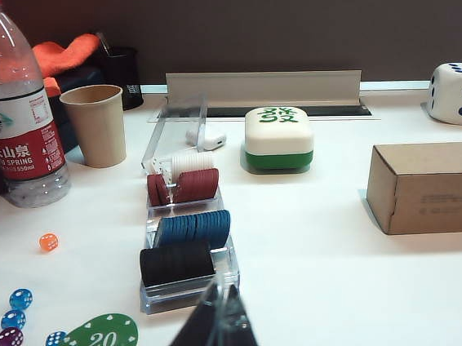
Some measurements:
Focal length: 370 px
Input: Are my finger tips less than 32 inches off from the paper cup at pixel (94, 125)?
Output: yes
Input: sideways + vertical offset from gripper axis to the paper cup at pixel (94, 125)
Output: left 7.8 inches, down 4.6 inches
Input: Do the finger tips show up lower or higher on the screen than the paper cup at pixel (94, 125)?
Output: lower
